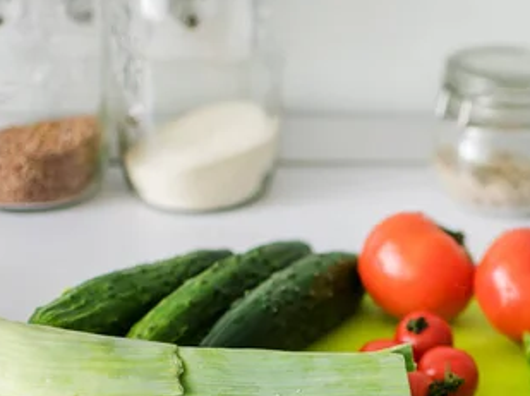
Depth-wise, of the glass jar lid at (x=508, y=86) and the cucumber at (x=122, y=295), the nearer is the cucumber.
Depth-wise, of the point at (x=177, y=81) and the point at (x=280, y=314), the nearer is the point at (x=280, y=314).
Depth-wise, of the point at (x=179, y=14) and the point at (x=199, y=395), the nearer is the point at (x=199, y=395).
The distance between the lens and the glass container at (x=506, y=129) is 1.4 metres.
